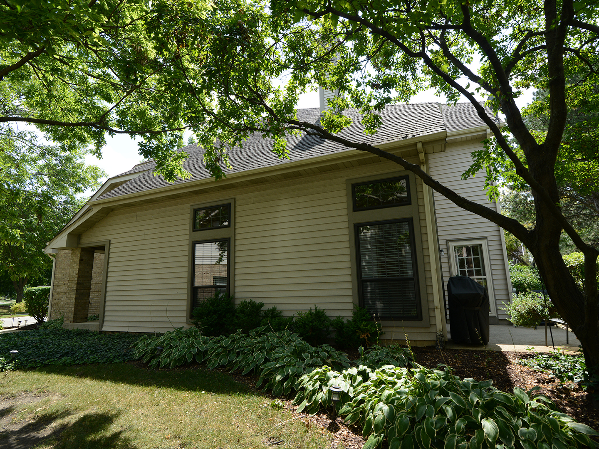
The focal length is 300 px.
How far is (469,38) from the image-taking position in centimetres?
542

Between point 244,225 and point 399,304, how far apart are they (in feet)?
13.2

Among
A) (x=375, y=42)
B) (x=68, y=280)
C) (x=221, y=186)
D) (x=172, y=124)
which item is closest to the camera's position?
(x=375, y=42)

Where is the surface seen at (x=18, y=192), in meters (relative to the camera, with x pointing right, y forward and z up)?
(-5.40, 5.91, 0.62)

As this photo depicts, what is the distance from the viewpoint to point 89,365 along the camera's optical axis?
243 inches

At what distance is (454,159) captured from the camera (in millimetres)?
9410

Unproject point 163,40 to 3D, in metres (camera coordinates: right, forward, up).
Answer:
(-2.24, 5.04, 3.04)

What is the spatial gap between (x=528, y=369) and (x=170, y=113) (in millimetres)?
7763

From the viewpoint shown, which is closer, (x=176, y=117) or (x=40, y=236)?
(x=176, y=117)

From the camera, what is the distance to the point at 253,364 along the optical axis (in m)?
4.95

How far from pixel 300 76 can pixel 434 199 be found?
616 centimetres

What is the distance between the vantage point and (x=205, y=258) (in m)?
7.98

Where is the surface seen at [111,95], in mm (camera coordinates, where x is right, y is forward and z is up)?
(-4703, 7688, 3236)

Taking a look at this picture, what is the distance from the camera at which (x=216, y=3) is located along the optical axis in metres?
5.38

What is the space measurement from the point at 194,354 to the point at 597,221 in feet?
74.4

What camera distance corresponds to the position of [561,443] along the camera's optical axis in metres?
2.33

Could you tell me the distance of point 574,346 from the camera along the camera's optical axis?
18.3 feet

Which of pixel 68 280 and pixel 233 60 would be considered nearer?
pixel 233 60

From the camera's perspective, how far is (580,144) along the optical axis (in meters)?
5.77

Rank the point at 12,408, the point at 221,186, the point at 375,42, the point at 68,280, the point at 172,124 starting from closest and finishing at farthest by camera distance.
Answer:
the point at 12,408
the point at 375,42
the point at 172,124
the point at 221,186
the point at 68,280

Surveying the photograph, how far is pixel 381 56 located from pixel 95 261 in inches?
560

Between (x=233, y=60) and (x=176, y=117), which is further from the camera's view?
(x=176, y=117)

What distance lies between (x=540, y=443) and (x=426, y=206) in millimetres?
4204
